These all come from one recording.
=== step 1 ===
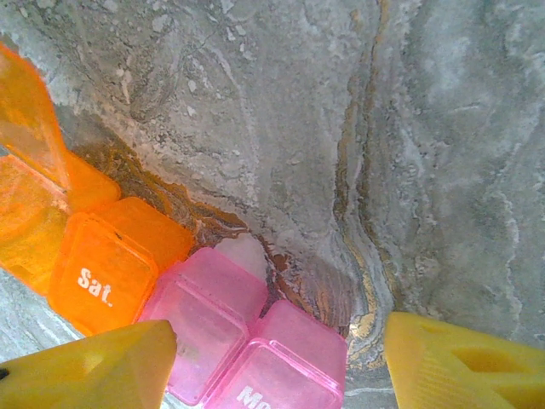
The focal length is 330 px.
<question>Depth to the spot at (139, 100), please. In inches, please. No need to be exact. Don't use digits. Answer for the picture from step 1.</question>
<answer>four inches</answer>
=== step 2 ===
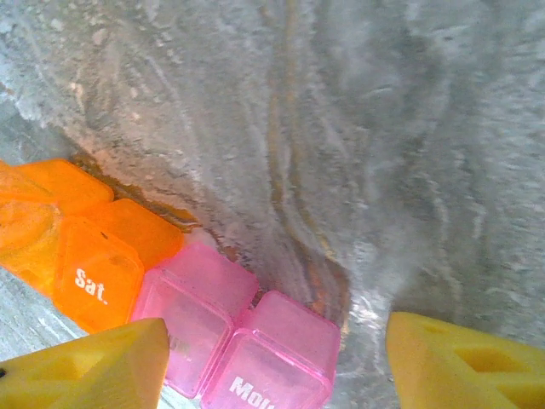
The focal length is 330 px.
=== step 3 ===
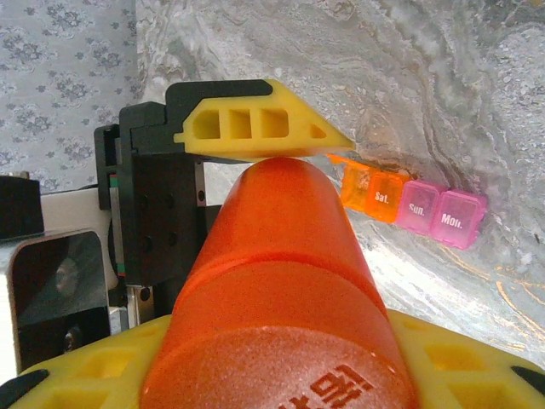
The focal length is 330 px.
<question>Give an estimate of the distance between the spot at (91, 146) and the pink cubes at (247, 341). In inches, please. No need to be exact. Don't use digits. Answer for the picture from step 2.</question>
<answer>three inches</answer>
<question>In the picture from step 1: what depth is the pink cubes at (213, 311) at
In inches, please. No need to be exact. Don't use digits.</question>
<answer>three inches</answer>
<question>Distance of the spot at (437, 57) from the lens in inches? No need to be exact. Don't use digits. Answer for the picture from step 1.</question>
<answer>three inches</answer>
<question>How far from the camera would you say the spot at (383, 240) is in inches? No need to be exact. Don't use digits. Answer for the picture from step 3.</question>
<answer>twelve inches</answer>
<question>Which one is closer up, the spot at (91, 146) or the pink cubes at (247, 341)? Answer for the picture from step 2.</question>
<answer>the pink cubes at (247, 341)</answer>
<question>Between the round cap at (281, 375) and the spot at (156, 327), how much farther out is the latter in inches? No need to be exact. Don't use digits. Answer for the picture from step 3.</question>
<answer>one inch</answer>
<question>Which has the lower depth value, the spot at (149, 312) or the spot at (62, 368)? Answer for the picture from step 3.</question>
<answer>the spot at (62, 368)</answer>
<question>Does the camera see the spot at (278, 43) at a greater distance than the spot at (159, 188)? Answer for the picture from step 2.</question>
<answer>no</answer>
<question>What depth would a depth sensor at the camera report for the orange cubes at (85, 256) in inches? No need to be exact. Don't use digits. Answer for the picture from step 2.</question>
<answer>four inches</answer>
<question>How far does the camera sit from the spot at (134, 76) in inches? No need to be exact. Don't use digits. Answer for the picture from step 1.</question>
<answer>four inches</answer>
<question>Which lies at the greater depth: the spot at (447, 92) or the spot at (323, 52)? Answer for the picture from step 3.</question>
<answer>the spot at (323, 52)</answer>
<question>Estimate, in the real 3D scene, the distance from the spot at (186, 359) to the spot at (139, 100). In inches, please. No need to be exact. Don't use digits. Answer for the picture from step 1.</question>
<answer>three inches</answer>
